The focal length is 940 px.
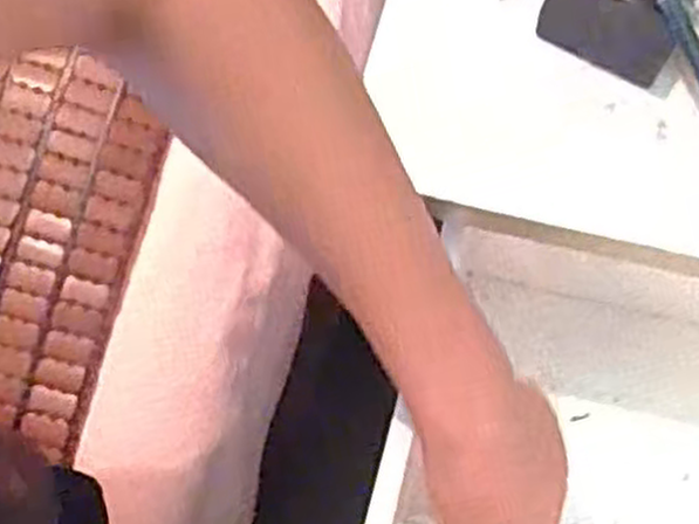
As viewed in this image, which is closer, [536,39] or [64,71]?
[536,39]

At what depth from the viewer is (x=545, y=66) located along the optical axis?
1.559 feet

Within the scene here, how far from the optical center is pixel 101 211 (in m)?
0.555

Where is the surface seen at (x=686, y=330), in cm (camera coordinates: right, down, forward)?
(22.1, 4.5, 60.2)

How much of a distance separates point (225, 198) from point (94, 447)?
165 millimetres

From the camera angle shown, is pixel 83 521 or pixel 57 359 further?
pixel 57 359

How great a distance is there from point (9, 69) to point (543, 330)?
364 mm

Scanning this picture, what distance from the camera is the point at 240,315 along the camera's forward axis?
0.589 metres

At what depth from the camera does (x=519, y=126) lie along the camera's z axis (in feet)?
1.521

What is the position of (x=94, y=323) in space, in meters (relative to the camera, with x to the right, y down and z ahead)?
(-0.147, 0.036, 0.549)

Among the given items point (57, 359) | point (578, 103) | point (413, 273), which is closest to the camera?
point (413, 273)

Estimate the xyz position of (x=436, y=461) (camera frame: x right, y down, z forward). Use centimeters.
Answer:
(3.7, 8.5, 39.4)

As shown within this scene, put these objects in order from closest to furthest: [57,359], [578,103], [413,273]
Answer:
[413,273], [578,103], [57,359]

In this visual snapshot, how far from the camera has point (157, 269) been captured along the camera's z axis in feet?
1.833

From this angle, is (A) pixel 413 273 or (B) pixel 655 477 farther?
(B) pixel 655 477

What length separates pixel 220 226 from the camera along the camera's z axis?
1.889ft

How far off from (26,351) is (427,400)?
26.7 centimetres

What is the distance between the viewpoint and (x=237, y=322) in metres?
0.588

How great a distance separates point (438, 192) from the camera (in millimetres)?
456

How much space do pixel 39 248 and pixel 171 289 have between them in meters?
0.078

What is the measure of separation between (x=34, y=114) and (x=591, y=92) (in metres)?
0.320

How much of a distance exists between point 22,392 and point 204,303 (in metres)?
0.115

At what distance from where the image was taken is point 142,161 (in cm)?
55.8
